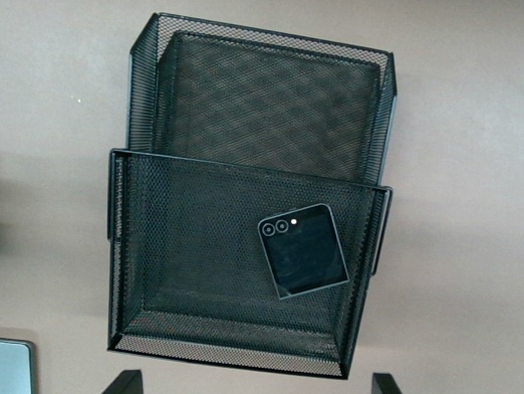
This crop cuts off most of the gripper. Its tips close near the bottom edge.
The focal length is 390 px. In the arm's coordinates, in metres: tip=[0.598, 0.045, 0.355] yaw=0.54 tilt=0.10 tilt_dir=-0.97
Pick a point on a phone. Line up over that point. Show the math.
Phone: pixel (300, 241)
Going straight down, the gripper lands at: (271, 255)
Error right in the picture ~ 0.027 m
Error up in the picture ~ 0.013 m
Picture right, in the arm's axes = (cos(yaw), sin(yaw)) = (cos(0.54), sin(0.54)) = (0.858, 0.514)
Picture up, in the arm's axes = (-sin(yaw), cos(yaw)) = (-0.514, 0.858)
Move = error right * picture right + error up * picture up = 0.027 * (0.858, 0.514) + 0.013 * (-0.514, 0.858) = (0.016, 0.025) m
Target = tip + move = (0.598, 0.045) + (0.016, 0.025) = (0.614, 0.070) m
Length of the move = sqrt(0.016**2 + 0.025**2) = 0.030 m
Lined up before the move (within 0.02 m)? 0.030 >= 0.02, so no
